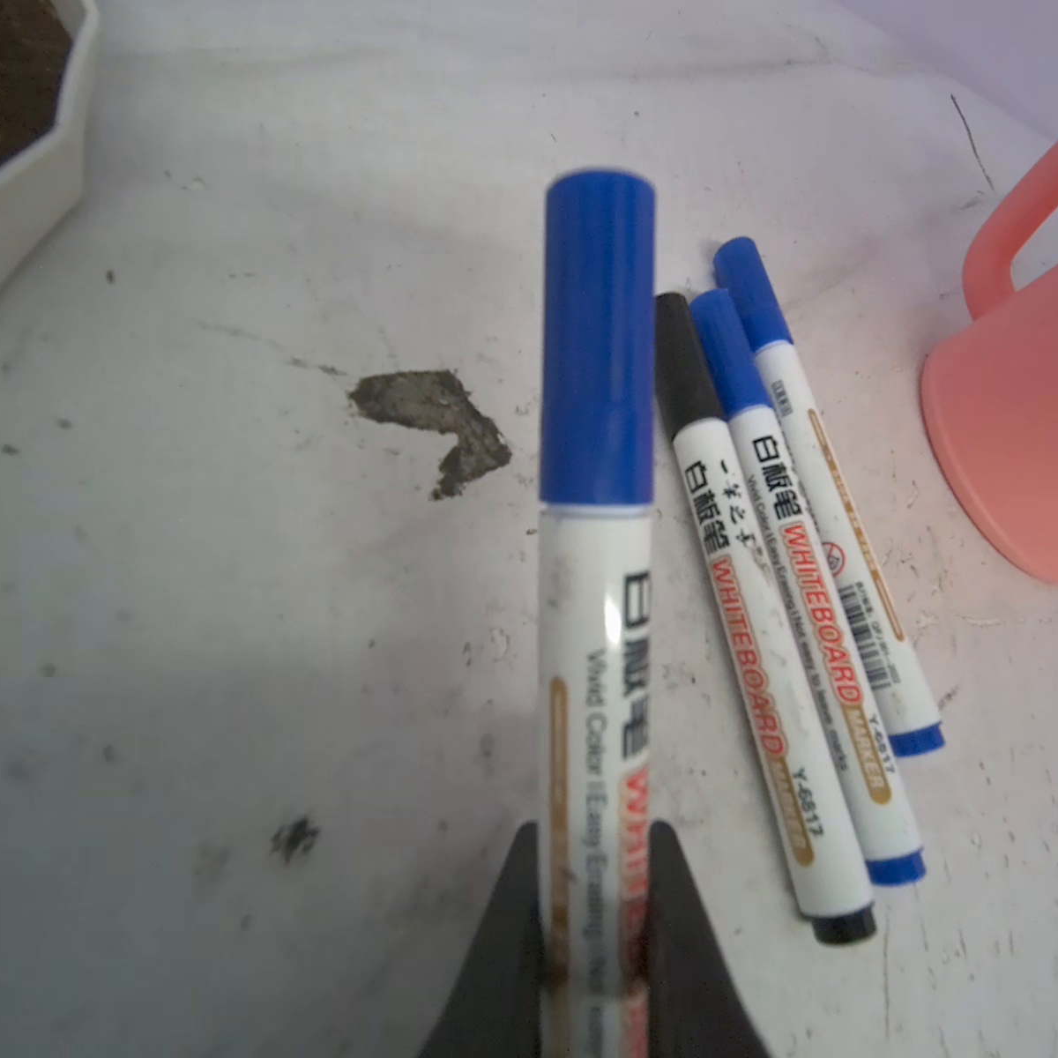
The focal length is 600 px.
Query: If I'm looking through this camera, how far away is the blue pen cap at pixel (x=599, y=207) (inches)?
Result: 2.5
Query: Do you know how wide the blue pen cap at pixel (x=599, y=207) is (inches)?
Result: 0.5
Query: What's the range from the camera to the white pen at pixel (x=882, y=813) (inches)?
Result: 4.9
